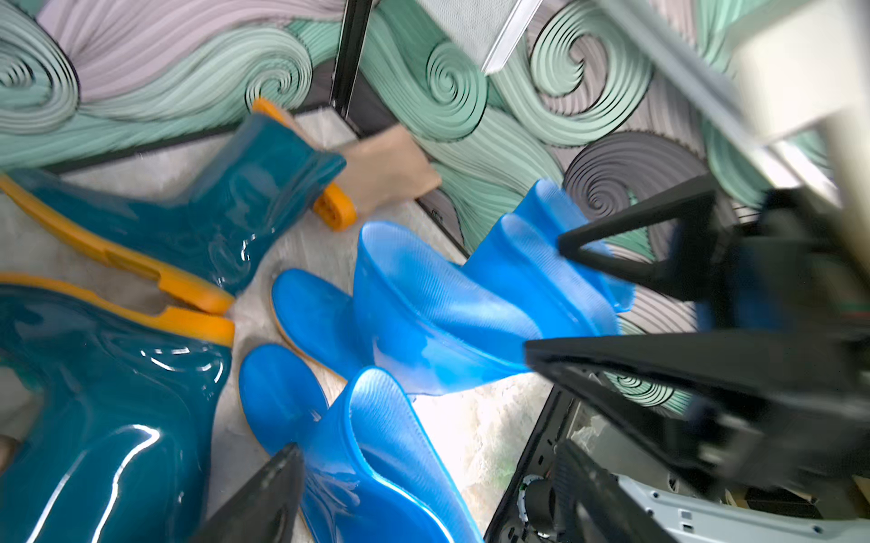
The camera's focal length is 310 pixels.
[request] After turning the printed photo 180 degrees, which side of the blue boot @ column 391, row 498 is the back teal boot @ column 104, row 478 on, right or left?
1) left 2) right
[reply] 2
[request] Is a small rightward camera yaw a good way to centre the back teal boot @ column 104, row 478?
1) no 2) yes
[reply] 1
